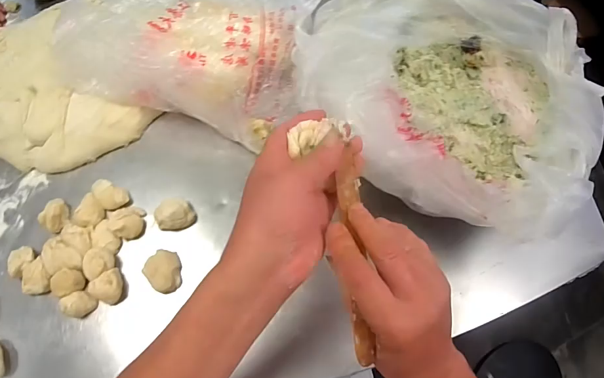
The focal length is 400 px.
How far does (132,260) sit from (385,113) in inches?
13.86

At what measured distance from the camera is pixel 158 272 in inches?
17.93

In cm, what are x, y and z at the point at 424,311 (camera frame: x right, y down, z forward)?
(8.7, 8.4, 26.3)

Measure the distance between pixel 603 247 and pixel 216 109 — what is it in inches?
24.51

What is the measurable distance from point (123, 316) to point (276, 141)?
31.1 centimetres

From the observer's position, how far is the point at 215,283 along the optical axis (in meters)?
0.259

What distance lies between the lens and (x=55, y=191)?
51.4 cm

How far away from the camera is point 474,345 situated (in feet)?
4.133

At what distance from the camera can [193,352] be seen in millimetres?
247

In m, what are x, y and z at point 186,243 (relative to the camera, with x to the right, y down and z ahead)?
(-0.147, 0.069, 0.494)

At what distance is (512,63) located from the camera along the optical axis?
493 millimetres

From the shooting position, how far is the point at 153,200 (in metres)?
0.513

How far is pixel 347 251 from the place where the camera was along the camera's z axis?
0.284 m

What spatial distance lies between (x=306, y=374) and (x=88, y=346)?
0.278 m

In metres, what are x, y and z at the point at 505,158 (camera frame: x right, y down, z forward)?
(0.250, -0.040, 0.449)

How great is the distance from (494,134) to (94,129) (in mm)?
528

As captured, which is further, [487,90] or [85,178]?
[85,178]

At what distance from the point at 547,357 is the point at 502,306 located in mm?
1163

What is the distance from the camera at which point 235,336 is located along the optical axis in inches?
10.28
